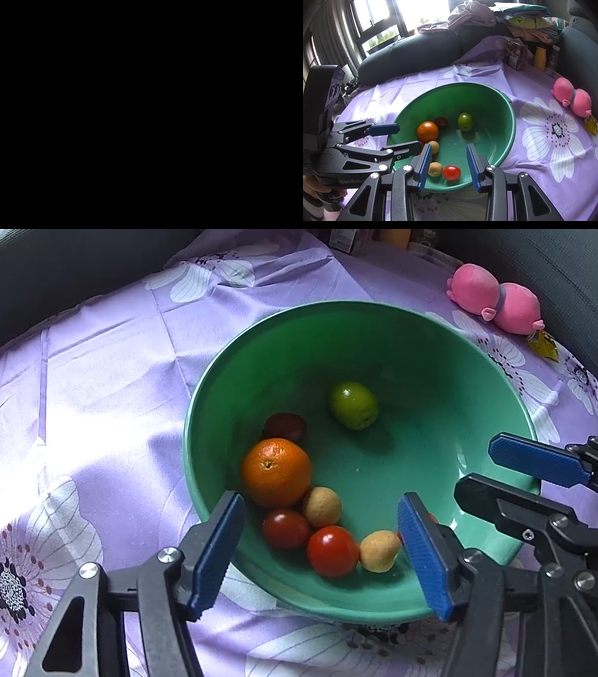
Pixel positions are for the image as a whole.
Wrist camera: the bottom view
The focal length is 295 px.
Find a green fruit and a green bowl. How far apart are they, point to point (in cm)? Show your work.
Green fruit: at (353, 406), depth ≈ 21.9 cm
Green bowl: at (444, 340), depth ≈ 20.8 cm
Offset in the image plane ≈ 8.7 cm
Depth offset = 21.9 − 20.8 = 1.1 cm
Distance = √(offset in the image plane² + depth offset²) = √(8.7² + 1.1²) = 8.8 cm
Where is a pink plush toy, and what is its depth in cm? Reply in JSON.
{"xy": [497, 299], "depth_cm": 39.0}
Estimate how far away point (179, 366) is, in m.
0.234
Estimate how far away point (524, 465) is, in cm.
12.7
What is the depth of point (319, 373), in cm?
23.2
